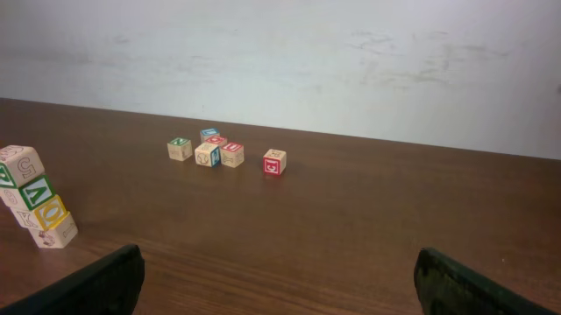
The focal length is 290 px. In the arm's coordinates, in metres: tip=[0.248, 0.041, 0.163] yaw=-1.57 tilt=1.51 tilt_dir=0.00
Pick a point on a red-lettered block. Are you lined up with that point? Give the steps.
Red-lettered block: pixel (275, 156)
Where the gripper would land if it went straight down: below the image
Gap right in the image ≈ -0.005 m
Gap up in the image ≈ 0.351 m
Image right, in the arm's axes = (cos(yaw), sin(yaw)) = (cos(-1.57), sin(-1.57)) = (0.001, -1.000)
Image up, in the arm's axes = (-sin(yaw), cos(yaw)) = (1.000, 0.001)
Move = gap right * image right + gap up * image up = -0.005 * (0.001, -1.000) + 0.351 * (1.000, 0.001) = (0.351, 0.005) m
New position = tip + move = (0.248, 0.041) + (0.351, 0.005) = (0.599, 0.046) m
Length of the move = sqrt(0.351^2 + 0.005^2) = 0.351 m
Lined up (within 0.02 m)? 0.351 >= 0.02, so no
